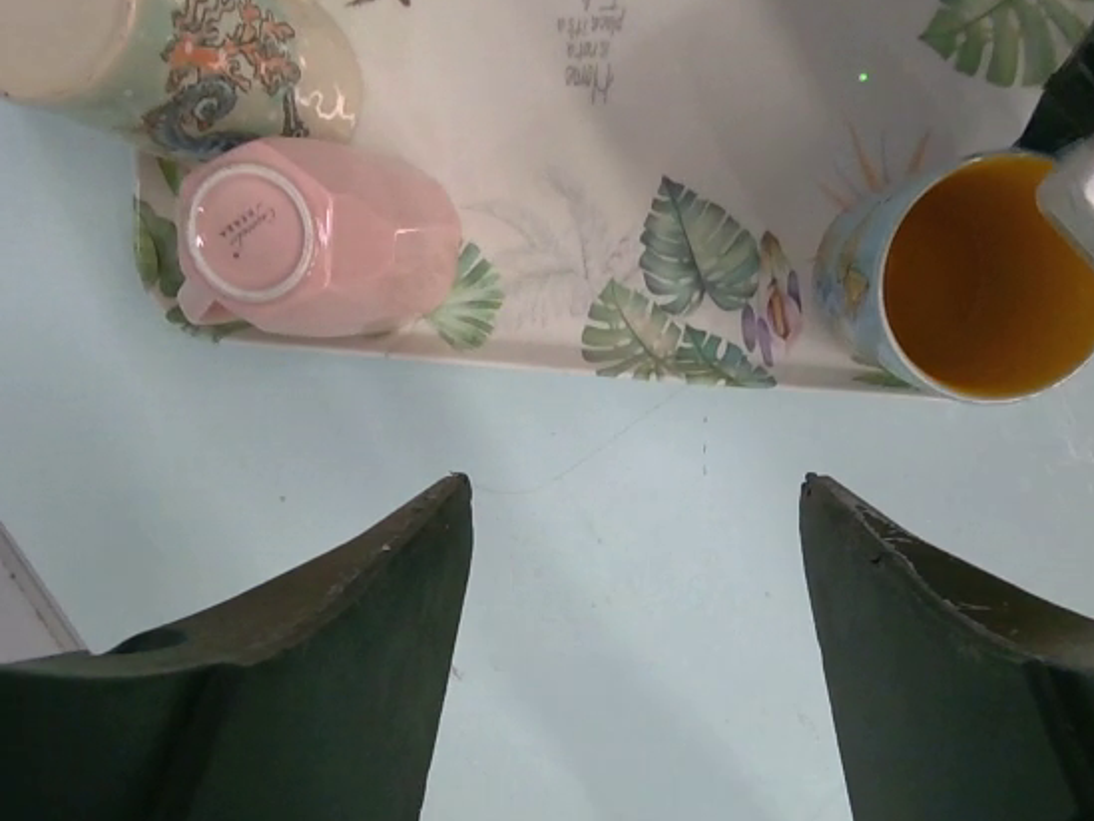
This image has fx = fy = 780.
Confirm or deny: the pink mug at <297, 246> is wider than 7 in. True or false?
false

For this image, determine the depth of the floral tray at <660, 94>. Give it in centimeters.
From the viewpoint of this photo, the floral tray at <660, 94> is 36.4 cm away.

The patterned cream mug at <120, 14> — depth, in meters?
Along the camera's viewing axis, the patterned cream mug at <120, 14> is 0.237 m out.

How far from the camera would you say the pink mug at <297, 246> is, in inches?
The distance between the lens and the pink mug at <297, 246> is 10.6 in.

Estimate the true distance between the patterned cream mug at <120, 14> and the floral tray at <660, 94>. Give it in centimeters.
Straight-line distance, the patterned cream mug at <120, 14> to the floral tray at <660, 94>: 21.3 cm.

